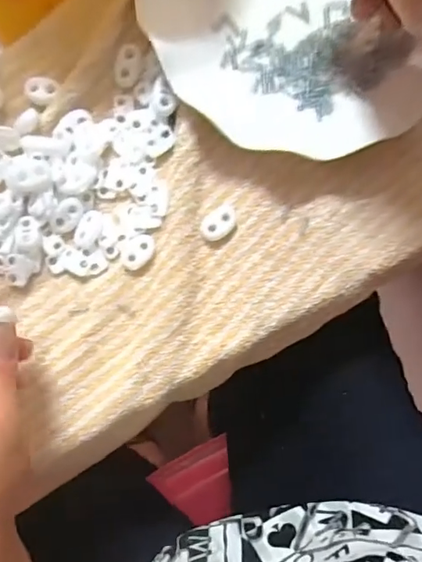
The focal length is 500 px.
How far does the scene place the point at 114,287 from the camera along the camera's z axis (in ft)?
1.017

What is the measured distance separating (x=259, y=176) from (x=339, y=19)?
0.326 feet

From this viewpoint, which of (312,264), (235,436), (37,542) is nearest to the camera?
(312,264)

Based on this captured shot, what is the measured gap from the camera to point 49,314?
11.99 inches

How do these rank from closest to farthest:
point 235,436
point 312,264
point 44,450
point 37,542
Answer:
point 44,450, point 312,264, point 235,436, point 37,542

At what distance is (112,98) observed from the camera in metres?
0.335

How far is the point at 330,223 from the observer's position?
1.064 feet

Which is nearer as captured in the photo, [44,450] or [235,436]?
[44,450]

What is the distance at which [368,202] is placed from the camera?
0.331 metres

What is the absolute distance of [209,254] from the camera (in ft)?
1.044

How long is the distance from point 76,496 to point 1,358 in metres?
0.433

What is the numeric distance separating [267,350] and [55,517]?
1.341 feet

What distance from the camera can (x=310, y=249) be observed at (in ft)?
1.056

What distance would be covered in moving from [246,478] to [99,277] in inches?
9.26

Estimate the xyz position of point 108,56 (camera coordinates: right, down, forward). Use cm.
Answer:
(-6.2, -12.6, 33.3)

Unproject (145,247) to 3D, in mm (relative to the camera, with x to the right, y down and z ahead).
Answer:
(-40, -17, 312)

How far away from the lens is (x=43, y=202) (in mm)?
306

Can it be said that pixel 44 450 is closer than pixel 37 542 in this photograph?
Yes

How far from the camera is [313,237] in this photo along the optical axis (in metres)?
0.323

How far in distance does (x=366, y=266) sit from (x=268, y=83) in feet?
0.403

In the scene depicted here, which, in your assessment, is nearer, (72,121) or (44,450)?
(44,450)

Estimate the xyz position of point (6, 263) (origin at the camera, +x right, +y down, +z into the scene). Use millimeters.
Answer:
(-123, -9, 304)
